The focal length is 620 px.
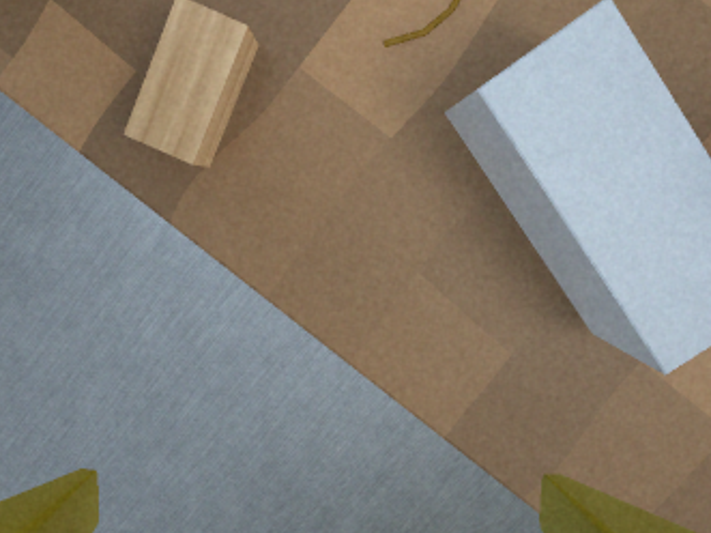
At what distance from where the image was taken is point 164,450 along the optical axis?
43.08 inches

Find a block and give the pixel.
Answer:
(192, 82)

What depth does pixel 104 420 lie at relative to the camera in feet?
3.56

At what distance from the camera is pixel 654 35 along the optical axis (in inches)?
12.07

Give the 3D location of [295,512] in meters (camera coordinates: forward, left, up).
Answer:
(1.116, 0.109, -0.444)

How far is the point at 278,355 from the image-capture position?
107.9 centimetres

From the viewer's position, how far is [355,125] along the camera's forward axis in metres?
0.31

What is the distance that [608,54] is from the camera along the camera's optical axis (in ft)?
0.77

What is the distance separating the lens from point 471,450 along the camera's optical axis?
330 millimetres

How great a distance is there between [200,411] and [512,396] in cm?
86.0

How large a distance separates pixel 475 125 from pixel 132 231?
0.89 m

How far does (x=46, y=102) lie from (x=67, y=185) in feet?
2.64

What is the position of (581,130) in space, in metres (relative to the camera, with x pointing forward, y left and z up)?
(0.238, -0.085, 0.051)

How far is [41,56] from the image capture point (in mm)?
299
